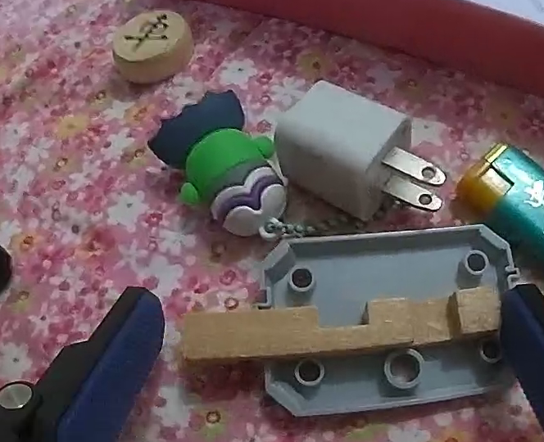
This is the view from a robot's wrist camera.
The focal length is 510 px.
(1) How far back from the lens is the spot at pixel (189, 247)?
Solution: The camera is 144 mm from the spot at pixel (189, 247).
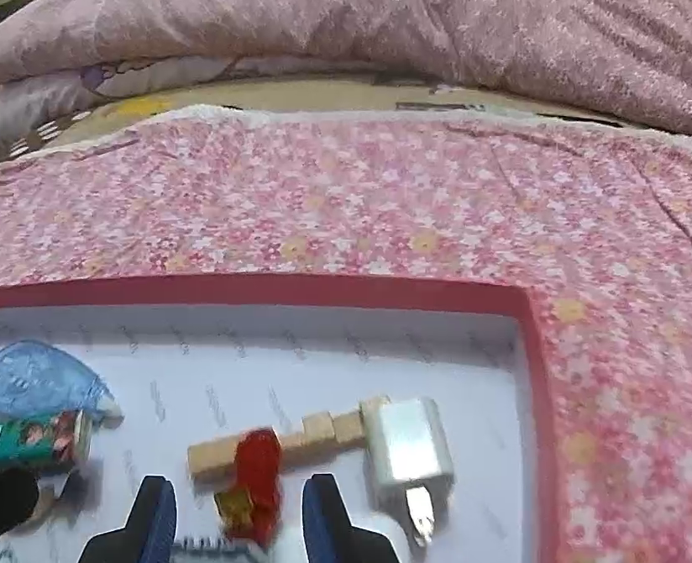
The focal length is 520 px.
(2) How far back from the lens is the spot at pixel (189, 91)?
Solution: The camera is 634 mm from the spot at pixel (189, 91).
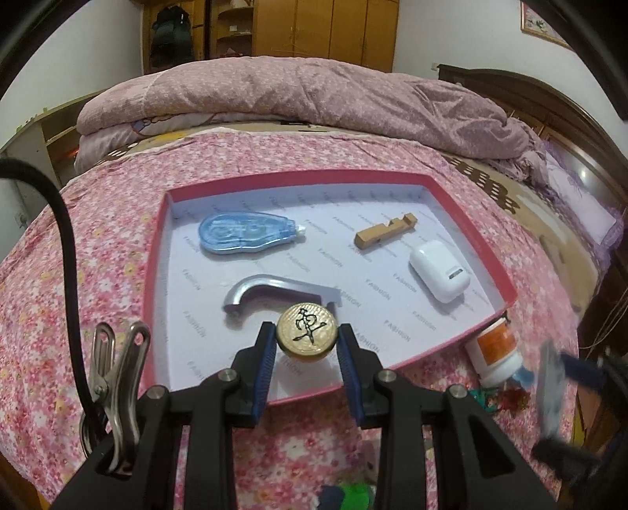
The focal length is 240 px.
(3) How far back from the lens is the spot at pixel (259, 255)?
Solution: The camera is 183 mm from the spot at pixel (259, 255).
